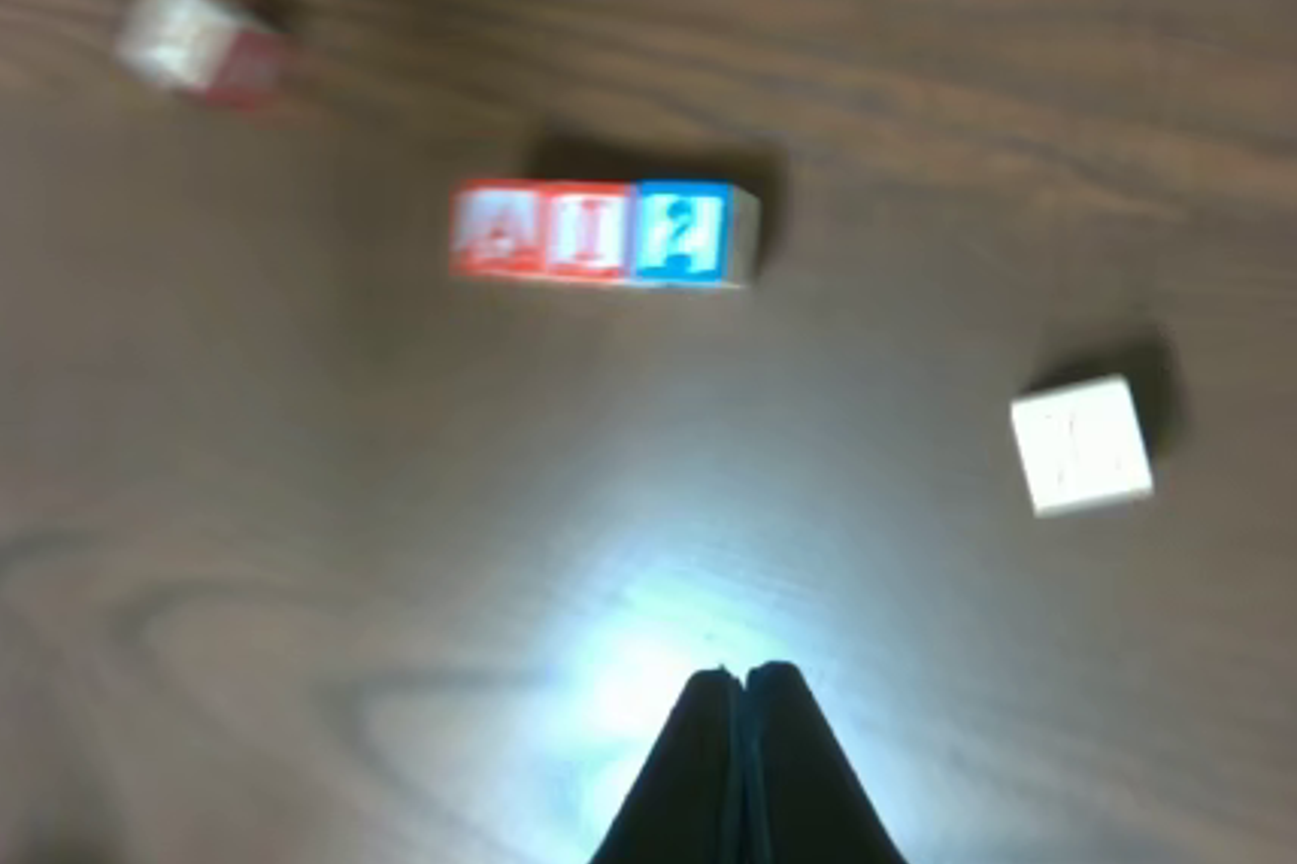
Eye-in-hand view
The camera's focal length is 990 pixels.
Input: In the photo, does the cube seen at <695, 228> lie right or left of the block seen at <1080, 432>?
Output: left
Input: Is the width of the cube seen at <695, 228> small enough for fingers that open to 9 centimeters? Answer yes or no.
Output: yes
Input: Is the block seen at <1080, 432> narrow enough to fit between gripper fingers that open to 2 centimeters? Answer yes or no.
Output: no
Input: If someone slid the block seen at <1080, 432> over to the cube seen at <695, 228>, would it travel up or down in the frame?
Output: up
